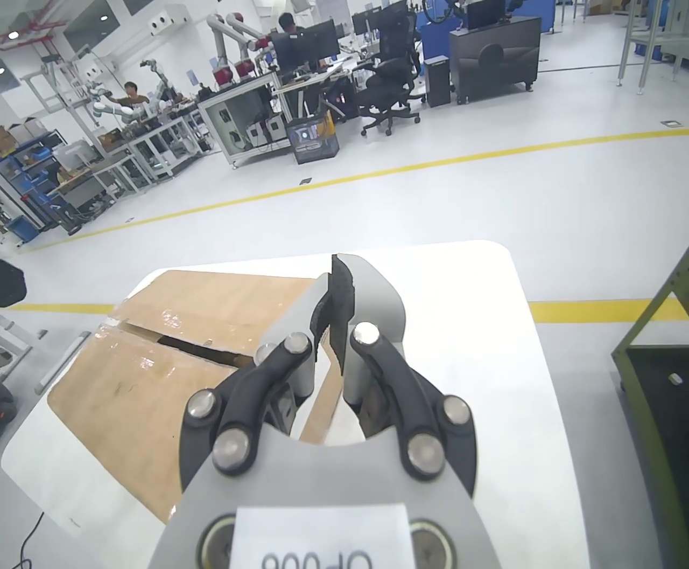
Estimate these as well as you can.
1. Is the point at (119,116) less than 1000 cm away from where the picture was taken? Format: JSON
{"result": true}
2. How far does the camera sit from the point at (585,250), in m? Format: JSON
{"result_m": 1.117}
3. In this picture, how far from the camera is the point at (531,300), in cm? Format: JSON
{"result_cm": 102.1}
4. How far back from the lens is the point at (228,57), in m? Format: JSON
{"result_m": 3.459}
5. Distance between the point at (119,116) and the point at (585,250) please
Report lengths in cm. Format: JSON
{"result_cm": 590.9}
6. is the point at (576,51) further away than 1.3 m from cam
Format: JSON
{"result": true}
